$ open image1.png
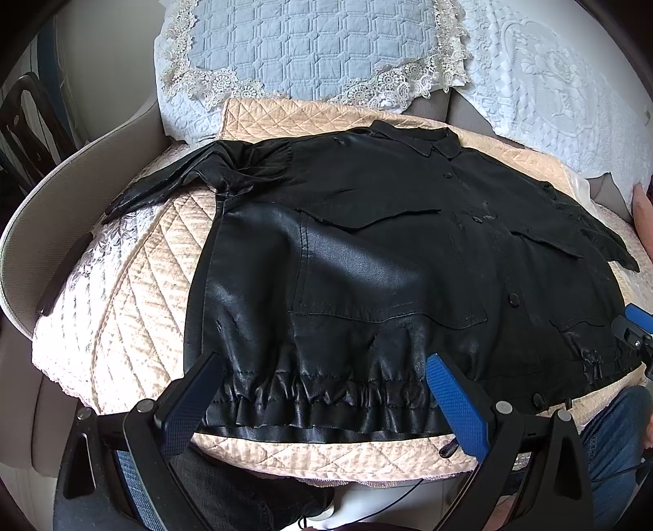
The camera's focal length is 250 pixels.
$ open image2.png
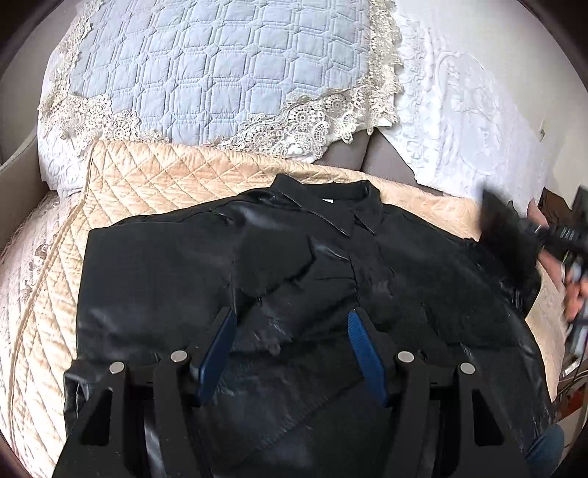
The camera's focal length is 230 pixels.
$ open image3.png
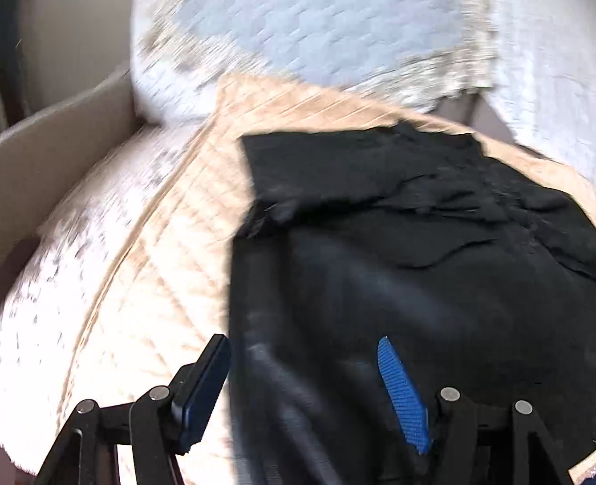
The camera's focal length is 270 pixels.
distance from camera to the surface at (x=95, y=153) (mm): 360
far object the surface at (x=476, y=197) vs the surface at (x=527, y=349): surface at (x=476, y=197)
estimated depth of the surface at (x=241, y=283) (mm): 163
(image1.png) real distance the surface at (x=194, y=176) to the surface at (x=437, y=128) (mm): 492
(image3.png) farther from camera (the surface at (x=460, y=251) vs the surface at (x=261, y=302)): surface at (x=460, y=251)
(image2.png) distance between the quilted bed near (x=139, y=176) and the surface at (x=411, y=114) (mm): 511
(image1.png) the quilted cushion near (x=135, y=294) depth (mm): 199
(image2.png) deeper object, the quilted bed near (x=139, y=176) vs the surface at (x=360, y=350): quilted bed near (x=139, y=176)
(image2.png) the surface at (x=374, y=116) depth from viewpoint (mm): 353
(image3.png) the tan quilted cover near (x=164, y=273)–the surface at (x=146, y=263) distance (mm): 21
